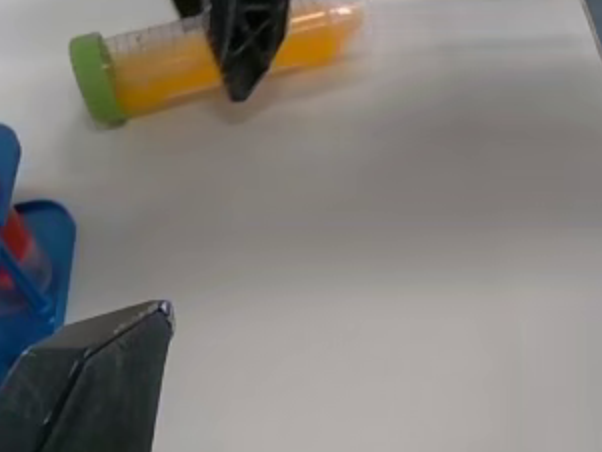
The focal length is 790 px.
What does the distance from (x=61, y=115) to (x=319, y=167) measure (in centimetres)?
11.5

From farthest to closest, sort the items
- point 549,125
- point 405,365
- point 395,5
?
point 395,5 > point 549,125 > point 405,365

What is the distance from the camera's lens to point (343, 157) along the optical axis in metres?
0.28

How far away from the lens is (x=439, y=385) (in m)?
0.22

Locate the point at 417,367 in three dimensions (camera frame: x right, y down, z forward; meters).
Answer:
(0.033, 0.040, 0.222)

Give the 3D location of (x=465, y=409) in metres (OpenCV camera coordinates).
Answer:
(0.044, 0.050, 0.210)

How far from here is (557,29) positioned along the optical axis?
1.027 ft

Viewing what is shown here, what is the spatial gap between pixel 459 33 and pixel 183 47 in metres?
0.11

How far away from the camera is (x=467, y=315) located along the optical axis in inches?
9.07

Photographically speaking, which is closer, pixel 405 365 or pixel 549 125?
pixel 405 365

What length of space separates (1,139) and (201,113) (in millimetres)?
83

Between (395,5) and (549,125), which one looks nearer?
(549,125)

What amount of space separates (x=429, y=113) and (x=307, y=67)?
5.7cm

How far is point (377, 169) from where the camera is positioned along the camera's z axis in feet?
0.91

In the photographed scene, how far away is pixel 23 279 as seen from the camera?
0.790 ft

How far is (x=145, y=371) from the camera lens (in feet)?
0.30

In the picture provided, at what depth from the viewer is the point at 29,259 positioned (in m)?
0.25

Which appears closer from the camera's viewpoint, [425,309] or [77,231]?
[425,309]

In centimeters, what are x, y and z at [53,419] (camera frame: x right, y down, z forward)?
(-2.1, 1.7, 6.9)

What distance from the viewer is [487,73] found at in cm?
30.3

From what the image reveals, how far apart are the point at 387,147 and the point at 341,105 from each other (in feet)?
0.10

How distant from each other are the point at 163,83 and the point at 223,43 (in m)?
0.05

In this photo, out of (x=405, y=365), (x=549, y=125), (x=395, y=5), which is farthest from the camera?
(x=395, y=5)
